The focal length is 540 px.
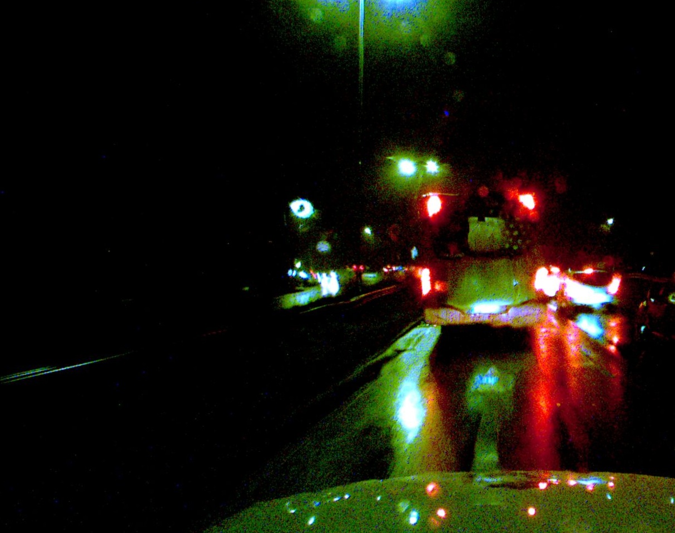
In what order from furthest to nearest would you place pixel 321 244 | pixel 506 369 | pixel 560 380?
pixel 321 244, pixel 506 369, pixel 560 380

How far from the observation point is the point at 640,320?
832cm

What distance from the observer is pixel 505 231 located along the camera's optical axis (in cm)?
1037

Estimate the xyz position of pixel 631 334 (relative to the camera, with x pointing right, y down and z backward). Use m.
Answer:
(6.22, 1.47, -10.54)

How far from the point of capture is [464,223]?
1061 centimetres

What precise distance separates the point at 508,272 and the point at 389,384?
14.1ft

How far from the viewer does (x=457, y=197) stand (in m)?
10.7

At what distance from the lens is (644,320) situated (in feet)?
27.1

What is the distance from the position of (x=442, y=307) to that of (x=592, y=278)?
27.8ft

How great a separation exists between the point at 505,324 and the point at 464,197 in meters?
2.65

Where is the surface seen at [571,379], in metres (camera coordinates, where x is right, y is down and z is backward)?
(3.03, 1.51, -6.70)

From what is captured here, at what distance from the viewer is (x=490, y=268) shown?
10440mm

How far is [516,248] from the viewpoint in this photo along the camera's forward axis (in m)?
10.3

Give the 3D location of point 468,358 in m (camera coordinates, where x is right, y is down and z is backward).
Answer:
(2.55, 1.84, -10.63)

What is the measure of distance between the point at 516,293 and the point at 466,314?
1095 mm

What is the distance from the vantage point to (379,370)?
845 centimetres

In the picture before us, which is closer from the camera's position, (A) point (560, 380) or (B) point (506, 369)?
(A) point (560, 380)

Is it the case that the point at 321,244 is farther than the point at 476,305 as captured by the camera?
Yes

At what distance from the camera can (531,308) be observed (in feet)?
33.6

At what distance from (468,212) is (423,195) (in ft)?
3.10

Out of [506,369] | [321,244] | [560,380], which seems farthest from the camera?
[321,244]

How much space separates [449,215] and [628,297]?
353 inches
